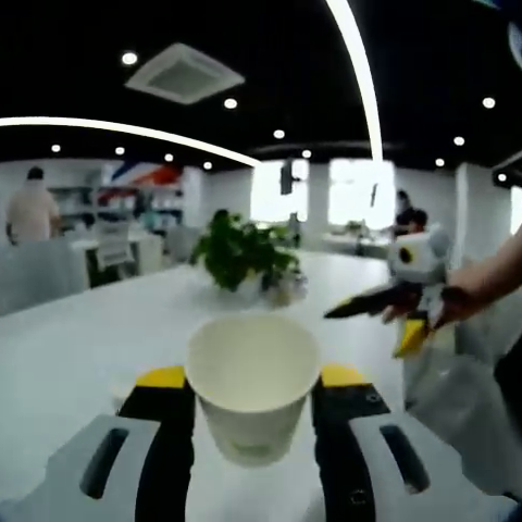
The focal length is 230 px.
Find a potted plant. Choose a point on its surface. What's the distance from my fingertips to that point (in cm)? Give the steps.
Where the fingertips would meet: at (241, 357), depth ≈ 12.4 cm
Potted plant: at (238, 250), depth ≈ 72.9 cm
Forward = object depth − fingertip depth = 72.9 − 12.4 = 60.5 cm
Right of the fingertips ≈ -2.1 cm
Down from the fingertips ≈ -10.5 cm
Straight-line distance = √(forward² + right² + down²) = √(60.5² + (-2.1)² + (-10.5)²) = 61.4 cm
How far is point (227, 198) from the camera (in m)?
6.152
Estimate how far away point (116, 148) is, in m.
4.190
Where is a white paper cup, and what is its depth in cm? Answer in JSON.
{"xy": [250, 423], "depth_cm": 7.8}
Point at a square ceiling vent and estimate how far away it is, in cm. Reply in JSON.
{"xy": [181, 75], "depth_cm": 155.6}
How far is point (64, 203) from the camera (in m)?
3.475
